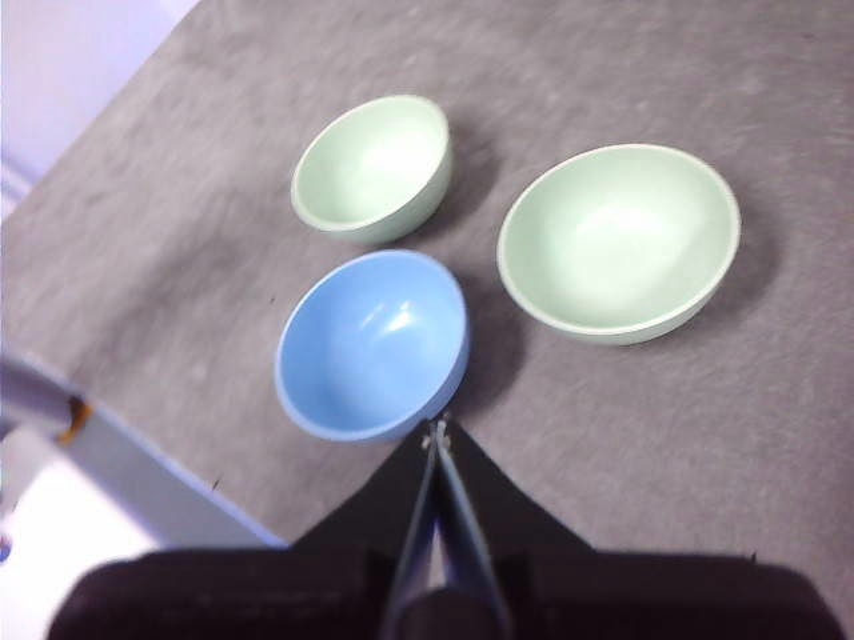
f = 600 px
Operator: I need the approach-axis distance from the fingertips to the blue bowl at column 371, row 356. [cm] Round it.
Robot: The blue bowl at column 371, row 356: 29 centimeters.
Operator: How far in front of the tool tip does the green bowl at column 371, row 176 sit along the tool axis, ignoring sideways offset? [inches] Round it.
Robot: Around 17 inches to go.
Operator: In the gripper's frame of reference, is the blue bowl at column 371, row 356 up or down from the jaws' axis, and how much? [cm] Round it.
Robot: It's 11 centimeters down in the gripper's frame.
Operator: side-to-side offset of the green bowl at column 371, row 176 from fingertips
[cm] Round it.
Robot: Close to 6 centimeters left.
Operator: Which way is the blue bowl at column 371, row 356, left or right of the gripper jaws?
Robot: Confirmed: left.
